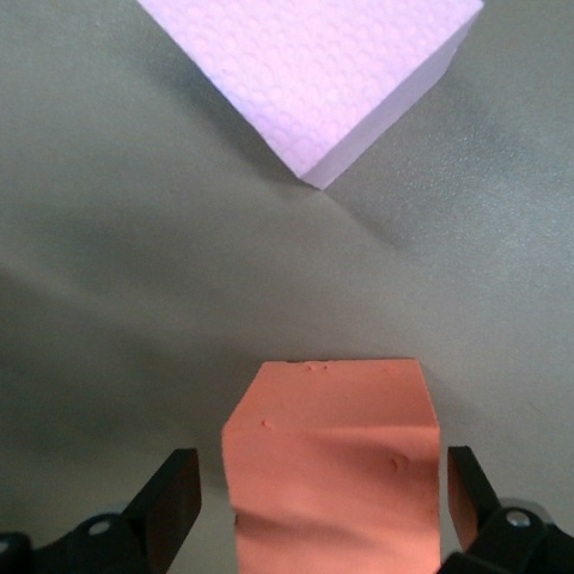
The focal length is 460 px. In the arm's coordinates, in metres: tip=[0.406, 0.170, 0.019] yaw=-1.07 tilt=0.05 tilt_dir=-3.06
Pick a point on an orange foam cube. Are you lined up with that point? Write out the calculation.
Orange foam cube: at (328, 441)
Spot straight below the gripper: (324, 457)
Gap right in the picture ≈ 0.005 m
Gap up in the picture ≈ 0.027 m
Picture right, in the arm's axes = (cos(yaw), sin(yaw)) = (cos(-1.07), sin(-1.07)) = (0.480, -0.877)
Picture up, in the arm's axes = (-sin(yaw), cos(yaw)) = (0.877, 0.480)
Move = gap right × picture right + gap up × picture up = 0.005 × (0.480, -0.877) + 0.027 × (0.877, 0.480) = (0.026, 0.009) m
Target = tip + move = (0.406, 0.170) + (0.026, 0.009) = (0.432, 0.179) m
Distance to move = √(0.026² + 0.009²) = 0.028 m
Lined up (within 0.02 m)? 0.028 ≥ 0.02, so no
